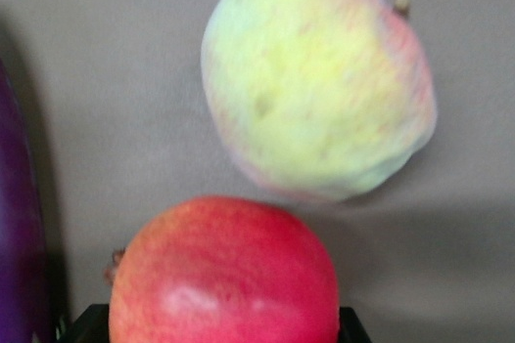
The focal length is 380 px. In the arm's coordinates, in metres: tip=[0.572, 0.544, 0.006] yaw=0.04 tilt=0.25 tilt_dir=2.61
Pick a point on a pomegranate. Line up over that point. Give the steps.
Pomegranate: pixel (224, 303)
Where the gripper would land: (226, 315)
Gap right in the picture: about 0.015 m
Gap up in the picture: about 0.022 m
Picture right, in the arm's axes = (cos(yaw), sin(yaw)) = (cos(0.04), sin(0.04)) = (0.999, 0.040)
Picture up, in the arm's axes = (-sin(yaw), cos(yaw)) = (-0.040, 0.999)
Move = gap right * picture right + gap up * picture up = 0.015 * (0.999, 0.040) + 0.022 * (-0.040, 0.999) = (0.014, 0.023) m
New position = tip + move = (0.572, 0.544) + (0.014, 0.023) = (0.586, 0.567) m
Distance to move = sqrt(0.014^2 + 0.023^2) = 0.027 m
Already lined up (within 0.02 m)? 0.027 >= 0.02, so no
